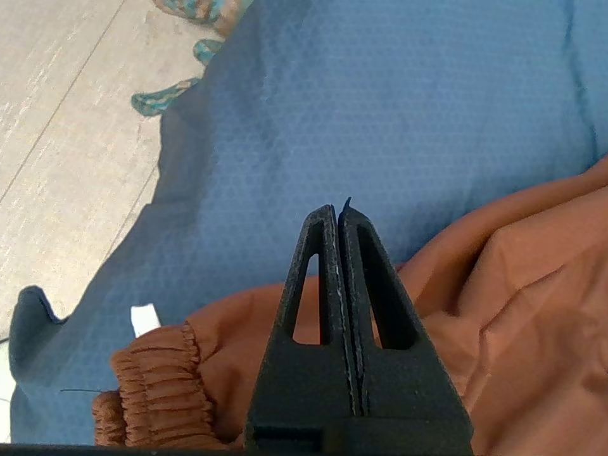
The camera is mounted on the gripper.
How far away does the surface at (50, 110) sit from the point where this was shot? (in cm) Roughly 73.1 cm.
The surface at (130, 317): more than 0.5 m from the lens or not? no
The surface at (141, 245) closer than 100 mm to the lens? no
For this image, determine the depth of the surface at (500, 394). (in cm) Somewhere near 26.6 cm.
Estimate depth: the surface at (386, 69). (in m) That's 0.276 m.
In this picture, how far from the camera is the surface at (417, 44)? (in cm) 28.4 cm, roughly.
